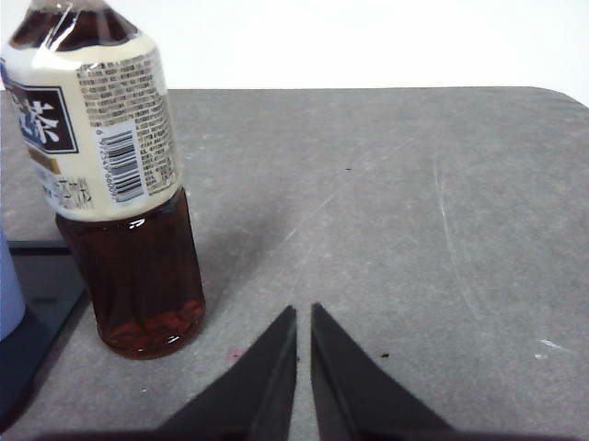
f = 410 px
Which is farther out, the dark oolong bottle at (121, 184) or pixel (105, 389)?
Pixel (105, 389).

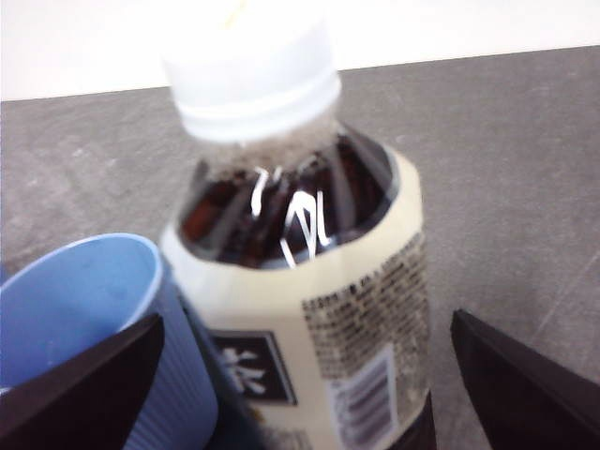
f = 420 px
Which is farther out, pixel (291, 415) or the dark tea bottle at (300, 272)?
Pixel (291, 415).

